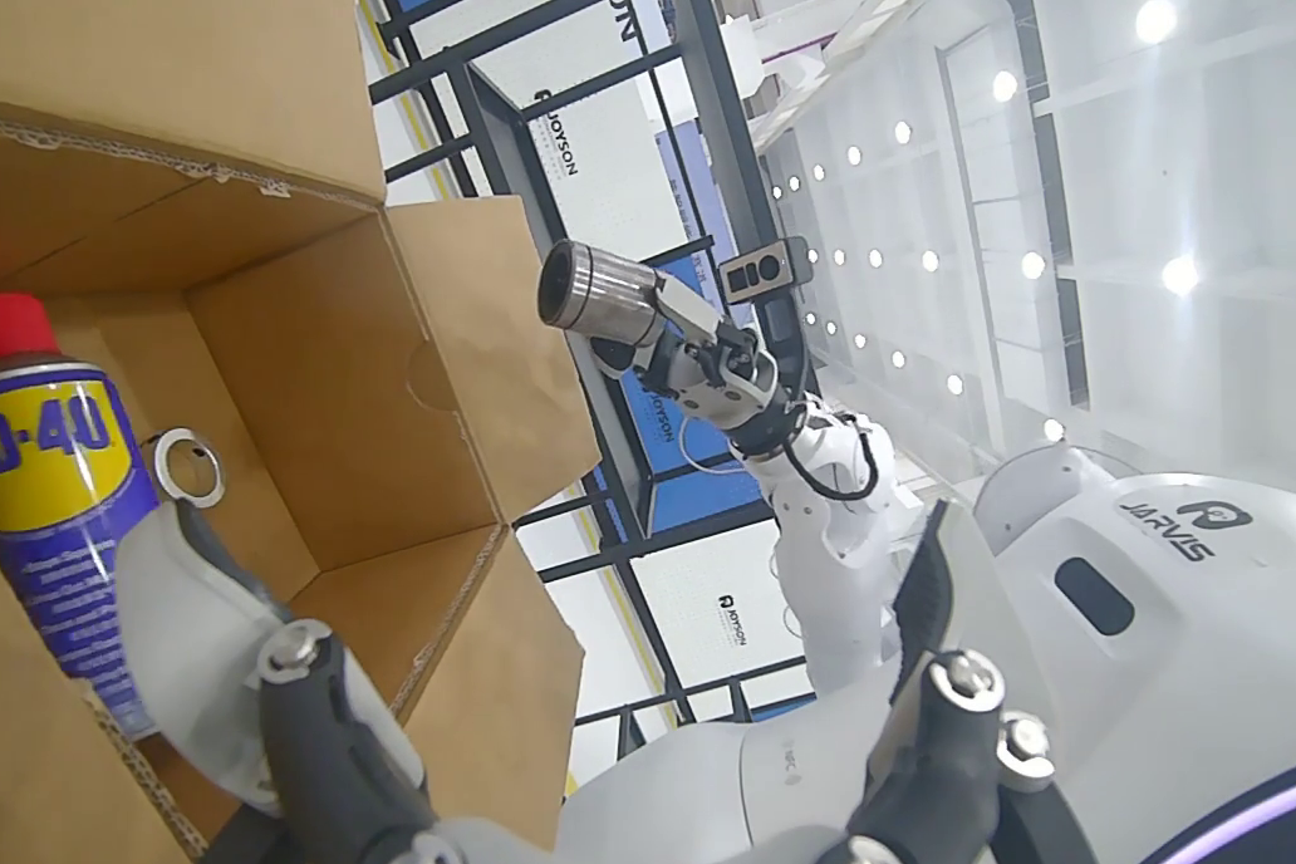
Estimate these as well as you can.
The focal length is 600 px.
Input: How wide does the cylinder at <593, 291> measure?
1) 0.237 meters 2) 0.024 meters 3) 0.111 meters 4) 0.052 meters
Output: 4
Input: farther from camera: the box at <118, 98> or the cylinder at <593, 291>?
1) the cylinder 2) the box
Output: 1
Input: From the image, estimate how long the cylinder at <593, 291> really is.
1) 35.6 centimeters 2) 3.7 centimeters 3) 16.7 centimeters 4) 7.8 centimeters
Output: 4
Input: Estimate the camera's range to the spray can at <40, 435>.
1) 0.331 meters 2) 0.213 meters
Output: 2
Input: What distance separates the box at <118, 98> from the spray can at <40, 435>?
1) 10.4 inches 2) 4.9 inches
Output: 2
